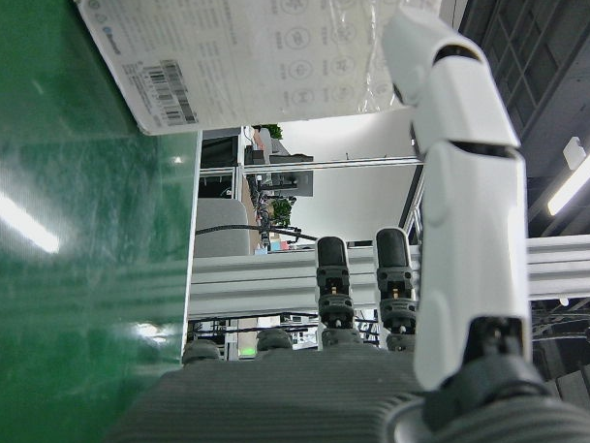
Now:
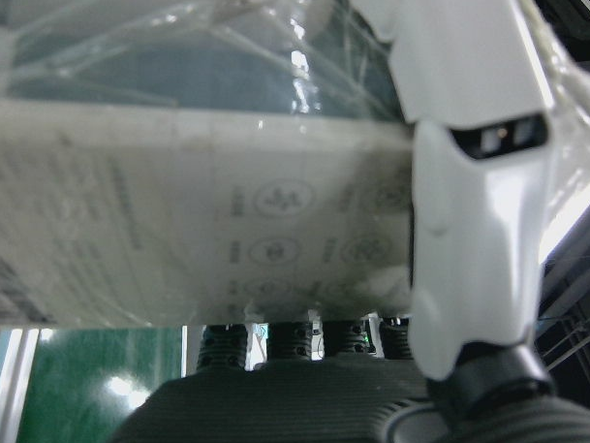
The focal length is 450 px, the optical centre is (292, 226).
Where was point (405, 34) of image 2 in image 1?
moved
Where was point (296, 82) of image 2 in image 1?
out of view
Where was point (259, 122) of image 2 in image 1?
out of view
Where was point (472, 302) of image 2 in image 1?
moved
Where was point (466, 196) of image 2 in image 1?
moved
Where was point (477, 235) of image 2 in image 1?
moved
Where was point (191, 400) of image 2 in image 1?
on the gripper
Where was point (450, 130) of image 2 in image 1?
moved
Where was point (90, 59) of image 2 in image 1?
out of view
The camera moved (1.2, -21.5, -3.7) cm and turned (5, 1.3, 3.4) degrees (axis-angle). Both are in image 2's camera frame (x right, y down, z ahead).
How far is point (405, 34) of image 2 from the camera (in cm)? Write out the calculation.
Same point in image 1: it moved, so can't triangulate
Depth ≈ 8.7 cm
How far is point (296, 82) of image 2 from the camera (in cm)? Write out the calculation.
Same point in image 1: out of view, so can't triangulate
Depth ≈ 9.4 cm
